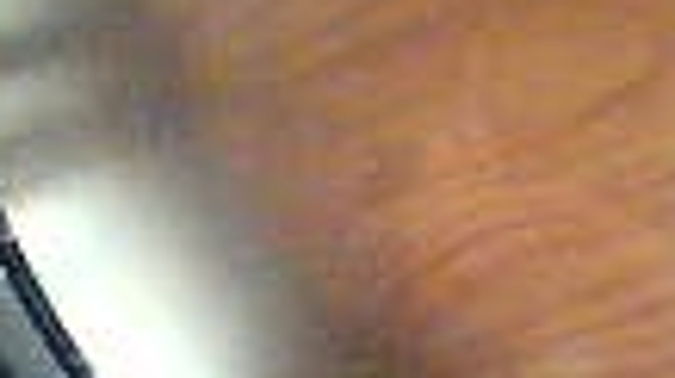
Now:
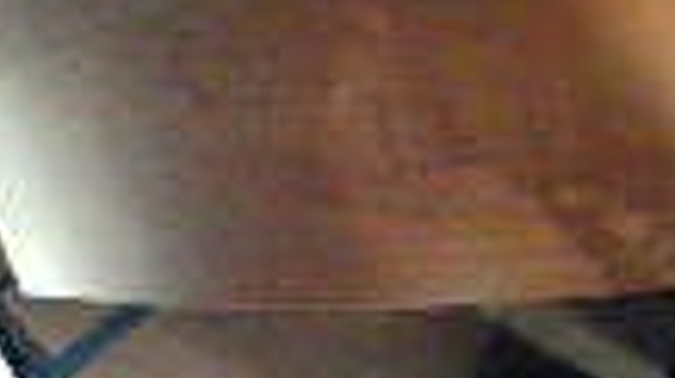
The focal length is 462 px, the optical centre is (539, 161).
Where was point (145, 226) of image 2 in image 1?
out of view
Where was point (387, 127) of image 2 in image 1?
out of view
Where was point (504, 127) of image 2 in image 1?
out of view
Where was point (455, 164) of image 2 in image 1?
out of view
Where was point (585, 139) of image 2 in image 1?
out of view
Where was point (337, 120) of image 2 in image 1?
out of view
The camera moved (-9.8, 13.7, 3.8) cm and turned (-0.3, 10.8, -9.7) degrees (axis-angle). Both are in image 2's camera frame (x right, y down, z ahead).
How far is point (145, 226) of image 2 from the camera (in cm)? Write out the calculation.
Same point in image 1: out of view, so can't triangulate
Depth ~ 16.3 cm
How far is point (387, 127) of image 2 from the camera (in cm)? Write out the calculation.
Same point in image 1: out of view, so can't triangulate
Depth ~ 13.3 cm
